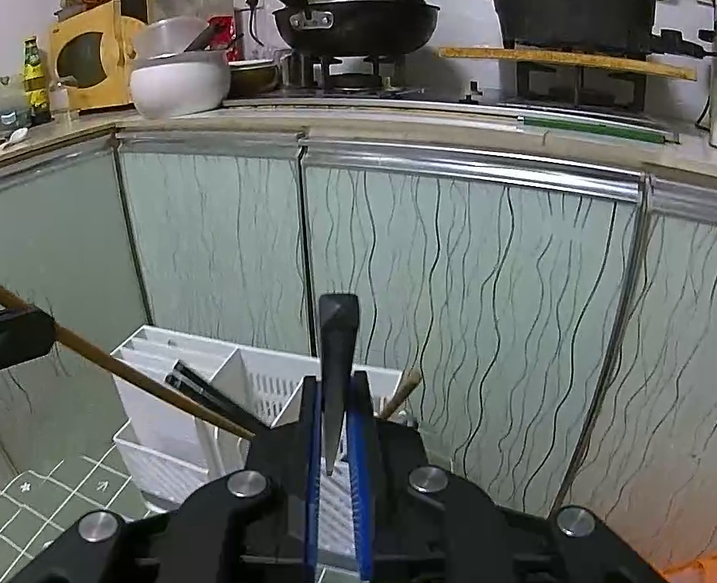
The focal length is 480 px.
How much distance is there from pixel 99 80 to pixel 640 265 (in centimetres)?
120.8

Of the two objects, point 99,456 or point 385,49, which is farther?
point 385,49

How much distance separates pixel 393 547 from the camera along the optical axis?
0.069 m

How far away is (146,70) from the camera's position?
0.696 meters

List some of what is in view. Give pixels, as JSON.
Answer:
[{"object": "black chopstick", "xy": [336, 356]}]

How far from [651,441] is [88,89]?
1.397 meters

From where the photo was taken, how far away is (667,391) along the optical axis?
1.634 ft

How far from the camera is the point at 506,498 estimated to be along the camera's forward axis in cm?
72.0

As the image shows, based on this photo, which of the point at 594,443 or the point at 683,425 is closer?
the point at 683,425

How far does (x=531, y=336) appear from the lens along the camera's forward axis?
0.582 metres

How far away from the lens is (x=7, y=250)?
67.0 cm

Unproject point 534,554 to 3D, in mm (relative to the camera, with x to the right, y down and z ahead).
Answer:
(30, 44, 67)

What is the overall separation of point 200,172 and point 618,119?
646mm

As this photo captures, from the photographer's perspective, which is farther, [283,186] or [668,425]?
[283,186]

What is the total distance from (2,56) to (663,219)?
4.983ft

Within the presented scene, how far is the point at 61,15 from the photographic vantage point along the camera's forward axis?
998mm

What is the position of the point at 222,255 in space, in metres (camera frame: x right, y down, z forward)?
(-0.236, -0.062, 0.801)

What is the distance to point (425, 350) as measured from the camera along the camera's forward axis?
674 millimetres
